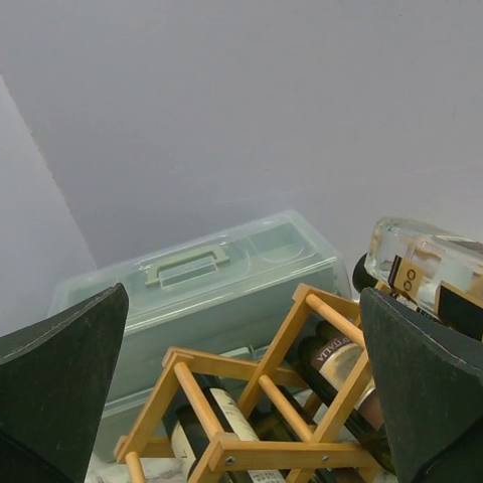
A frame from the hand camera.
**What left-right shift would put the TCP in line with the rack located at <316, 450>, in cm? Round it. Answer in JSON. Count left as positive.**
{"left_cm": -5}

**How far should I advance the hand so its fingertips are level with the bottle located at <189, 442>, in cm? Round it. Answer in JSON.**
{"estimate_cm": 1}

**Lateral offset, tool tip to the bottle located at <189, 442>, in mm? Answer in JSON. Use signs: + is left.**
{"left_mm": 57}

